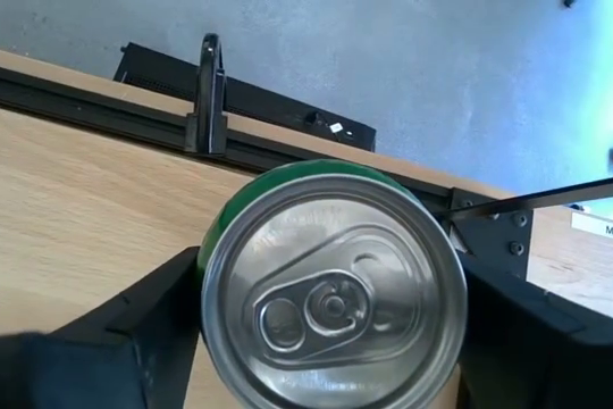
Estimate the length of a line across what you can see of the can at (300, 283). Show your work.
Physical size ~ 5.6 cm
Edges: (202, 285), (465, 282)
Size in pixels = sqrt((465 - 202)**2 + (285 - 282)**2) = 263 px
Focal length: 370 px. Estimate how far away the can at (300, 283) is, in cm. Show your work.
Depth = focal length * physical size / size in pixels = 370 * 5.6 / 263 = 7.9 cm
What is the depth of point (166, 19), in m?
1.12
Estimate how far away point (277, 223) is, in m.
0.08
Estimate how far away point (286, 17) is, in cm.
117.5
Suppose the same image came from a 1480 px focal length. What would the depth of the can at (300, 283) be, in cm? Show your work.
Depth = focal length * physical size / size in pixels = 1480 * 5.6 / 263 = 31.5 cm
